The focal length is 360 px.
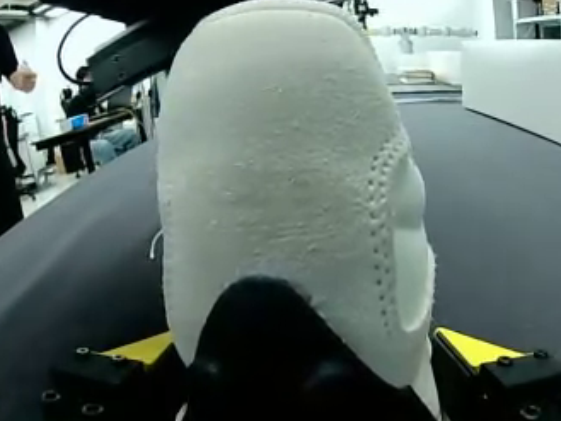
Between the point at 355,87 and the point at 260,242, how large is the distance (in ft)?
0.123

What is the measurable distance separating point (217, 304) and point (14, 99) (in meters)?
6.128

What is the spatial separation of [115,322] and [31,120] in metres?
6.037

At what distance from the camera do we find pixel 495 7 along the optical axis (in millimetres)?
3617

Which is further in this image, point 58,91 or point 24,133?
point 58,91

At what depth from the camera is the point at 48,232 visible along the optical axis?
0.983ft

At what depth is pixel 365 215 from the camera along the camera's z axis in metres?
0.070

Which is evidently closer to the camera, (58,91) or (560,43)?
(560,43)

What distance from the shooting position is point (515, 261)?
6.60 inches

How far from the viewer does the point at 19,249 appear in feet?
0.883

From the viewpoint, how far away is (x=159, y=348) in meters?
0.090

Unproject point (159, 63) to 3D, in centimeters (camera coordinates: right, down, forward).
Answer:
(-4.6, -5.5, 12.2)

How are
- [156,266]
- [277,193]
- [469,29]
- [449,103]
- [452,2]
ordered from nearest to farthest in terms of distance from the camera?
[277,193], [156,266], [449,103], [469,29], [452,2]

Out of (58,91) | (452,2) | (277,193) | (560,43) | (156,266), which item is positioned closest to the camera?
(277,193)

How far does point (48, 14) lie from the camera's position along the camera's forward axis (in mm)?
4189

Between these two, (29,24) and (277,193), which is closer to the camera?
(277,193)

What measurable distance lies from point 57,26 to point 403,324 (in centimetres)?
631.1

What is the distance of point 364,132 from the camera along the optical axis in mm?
70

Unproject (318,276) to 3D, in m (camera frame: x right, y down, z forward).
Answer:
(0.007, 0.013, 0.070)

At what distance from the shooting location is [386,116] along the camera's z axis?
0.239 feet

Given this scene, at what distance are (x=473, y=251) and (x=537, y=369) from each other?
13.5cm

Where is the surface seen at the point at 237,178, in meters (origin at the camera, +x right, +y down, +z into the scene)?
(-0.009, -0.006, 0.071)

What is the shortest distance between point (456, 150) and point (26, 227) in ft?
1.630
